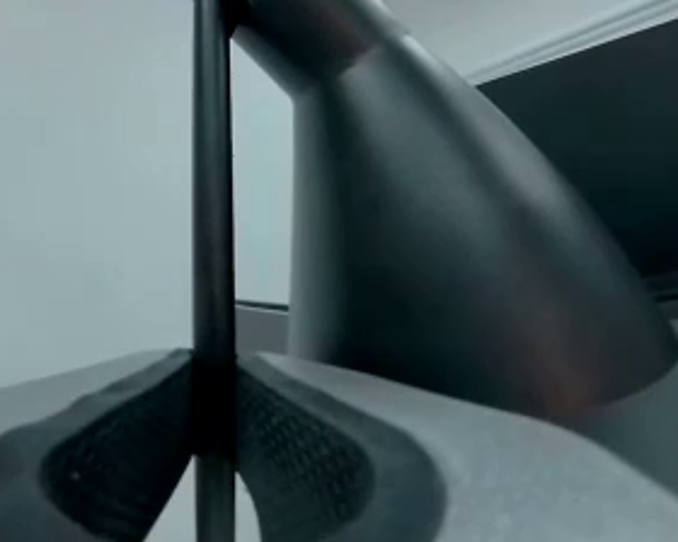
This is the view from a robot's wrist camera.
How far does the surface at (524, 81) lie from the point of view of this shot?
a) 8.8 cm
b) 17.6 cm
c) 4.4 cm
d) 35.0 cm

d

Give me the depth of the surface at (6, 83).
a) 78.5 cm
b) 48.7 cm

a

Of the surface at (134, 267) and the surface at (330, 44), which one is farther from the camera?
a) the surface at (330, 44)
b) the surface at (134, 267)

b

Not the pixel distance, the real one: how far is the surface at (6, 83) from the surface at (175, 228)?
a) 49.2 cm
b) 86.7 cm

b

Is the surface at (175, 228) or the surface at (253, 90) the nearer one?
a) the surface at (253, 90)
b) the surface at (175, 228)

b

